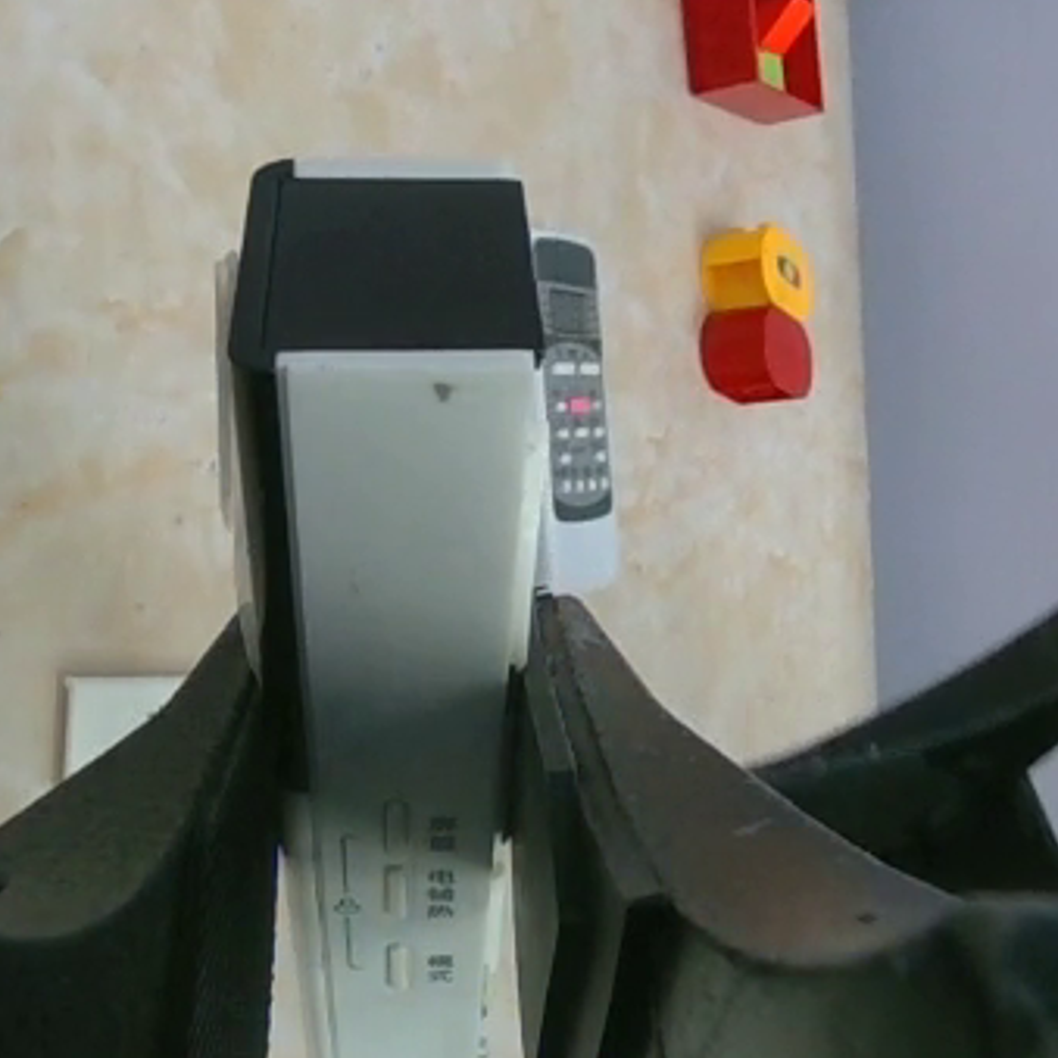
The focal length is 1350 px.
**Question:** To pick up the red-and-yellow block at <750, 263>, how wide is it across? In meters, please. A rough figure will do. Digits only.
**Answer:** 0.05

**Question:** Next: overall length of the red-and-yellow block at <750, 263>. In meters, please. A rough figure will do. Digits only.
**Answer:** 0.08

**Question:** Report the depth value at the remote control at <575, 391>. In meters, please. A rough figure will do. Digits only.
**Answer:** 0.49

